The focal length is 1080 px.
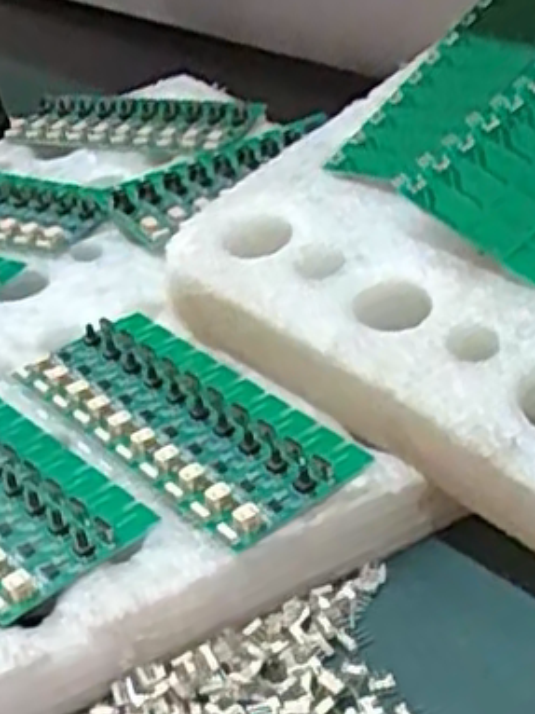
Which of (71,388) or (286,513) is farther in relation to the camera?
(71,388)

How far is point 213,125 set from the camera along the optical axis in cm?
59.0

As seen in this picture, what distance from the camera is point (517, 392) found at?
0.346 meters

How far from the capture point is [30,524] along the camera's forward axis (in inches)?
13.81

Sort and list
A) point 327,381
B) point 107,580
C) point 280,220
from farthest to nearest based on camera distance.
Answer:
point 280,220
point 327,381
point 107,580

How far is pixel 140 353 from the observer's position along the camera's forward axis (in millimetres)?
423

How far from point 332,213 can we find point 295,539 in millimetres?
141

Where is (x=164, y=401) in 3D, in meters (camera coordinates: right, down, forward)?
(-0.038, 0.017, 0.401)

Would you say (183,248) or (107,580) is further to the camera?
(183,248)

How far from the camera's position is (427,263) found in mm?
398

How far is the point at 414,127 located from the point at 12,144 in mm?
264

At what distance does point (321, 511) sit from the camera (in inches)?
13.83

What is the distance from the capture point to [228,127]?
1.929ft

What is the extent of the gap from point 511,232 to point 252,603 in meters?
0.159

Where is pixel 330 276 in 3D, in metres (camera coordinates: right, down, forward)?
(0.023, -0.029, 0.402)

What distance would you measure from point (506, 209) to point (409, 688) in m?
0.173

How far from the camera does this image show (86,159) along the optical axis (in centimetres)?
59.0

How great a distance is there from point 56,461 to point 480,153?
191mm

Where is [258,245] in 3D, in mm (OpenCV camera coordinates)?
(-4, -43, 422)

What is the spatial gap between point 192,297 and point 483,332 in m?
0.117

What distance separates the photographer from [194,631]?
336mm

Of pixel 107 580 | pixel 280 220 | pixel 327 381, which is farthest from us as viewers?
pixel 280 220
